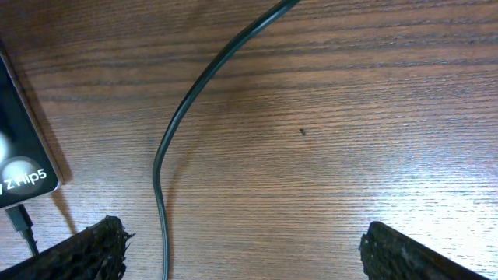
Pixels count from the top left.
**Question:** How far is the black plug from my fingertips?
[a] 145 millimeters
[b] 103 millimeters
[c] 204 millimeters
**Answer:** [c] 204 millimeters

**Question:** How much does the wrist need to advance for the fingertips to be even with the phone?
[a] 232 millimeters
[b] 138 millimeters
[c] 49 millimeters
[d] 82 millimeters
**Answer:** [d] 82 millimeters

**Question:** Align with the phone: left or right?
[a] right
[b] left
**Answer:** [b] left

